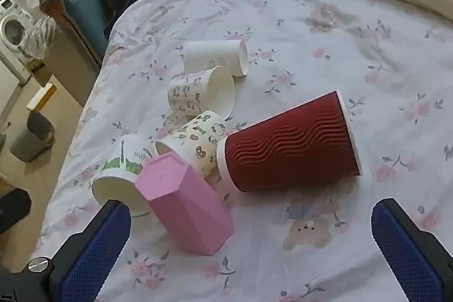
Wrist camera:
1. Measured from the pink hexagonal cup near (184, 202), is the red ribbed cup near (306, 146) up or down in the camera frame?
Up.
2. Which side is the green-print cup near (114, 183) on compared to the pink hexagonal cup near (184, 202) in the image, right or left?
Left.
3. Based on the photo, is the red ribbed cup near (306, 146) too wide to grip with fingers that open to 1.6 in? Write 1 for yes and 0 for no.
1
4. Which horizontal direction does the red ribbed cup near (306, 146) take toward the green-print cup near (114, 183) in this image, right or left?
Left.
